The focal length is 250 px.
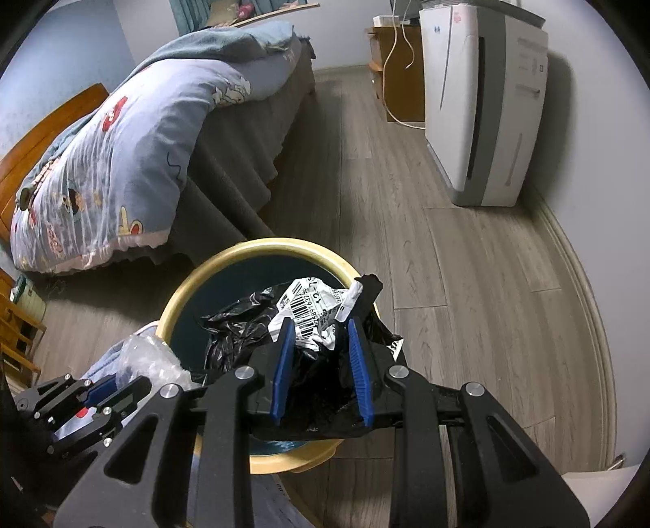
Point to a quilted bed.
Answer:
(121, 154)

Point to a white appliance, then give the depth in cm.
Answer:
[483, 97], 37.1 cm

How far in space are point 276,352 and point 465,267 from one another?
56.1 centimetres

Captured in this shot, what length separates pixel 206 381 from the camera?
149 millimetres

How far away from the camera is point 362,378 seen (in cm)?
7.8

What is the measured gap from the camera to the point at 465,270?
0.519m

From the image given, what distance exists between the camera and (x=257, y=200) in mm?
534

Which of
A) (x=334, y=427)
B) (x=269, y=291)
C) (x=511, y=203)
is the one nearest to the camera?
(x=334, y=427)

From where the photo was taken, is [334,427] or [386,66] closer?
[334,427]

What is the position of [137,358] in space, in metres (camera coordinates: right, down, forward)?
(-0.156, 0.079, 0.159)

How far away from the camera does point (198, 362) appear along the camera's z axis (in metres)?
0.293

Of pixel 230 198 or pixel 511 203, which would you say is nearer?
pixel 230 198

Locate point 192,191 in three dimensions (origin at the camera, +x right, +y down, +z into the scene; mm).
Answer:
(-207, -120, 351)

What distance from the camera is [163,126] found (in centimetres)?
22.2

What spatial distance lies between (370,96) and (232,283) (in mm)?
1596

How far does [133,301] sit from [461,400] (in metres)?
0.899

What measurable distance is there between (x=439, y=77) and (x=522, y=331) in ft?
2.263

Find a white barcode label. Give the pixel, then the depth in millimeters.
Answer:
[313, 345], 127 millimeters

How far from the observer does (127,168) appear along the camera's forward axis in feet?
0.721

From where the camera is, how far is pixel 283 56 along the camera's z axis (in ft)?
1.983
